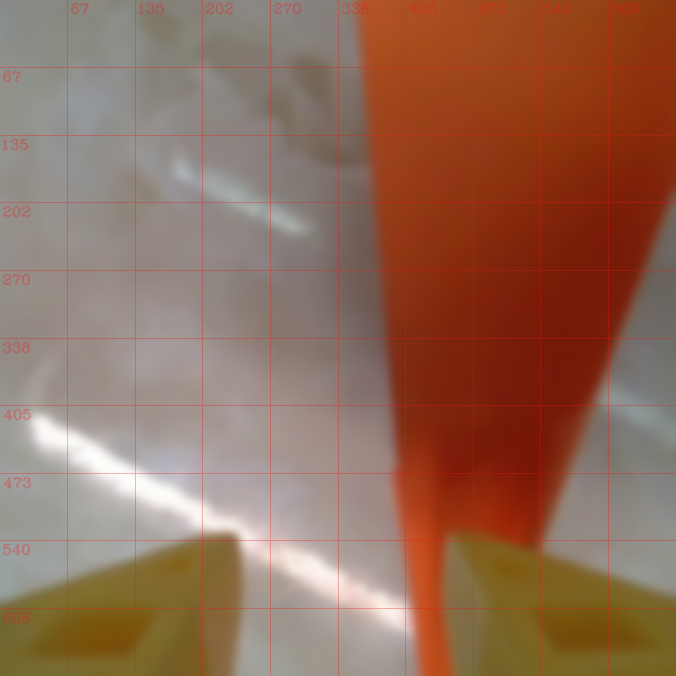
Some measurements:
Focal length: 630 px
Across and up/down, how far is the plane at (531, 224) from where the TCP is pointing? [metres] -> 0.044 m to the right and 0.031 m up.
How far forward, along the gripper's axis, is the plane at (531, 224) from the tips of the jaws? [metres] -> 0.071 m along the approach axis.
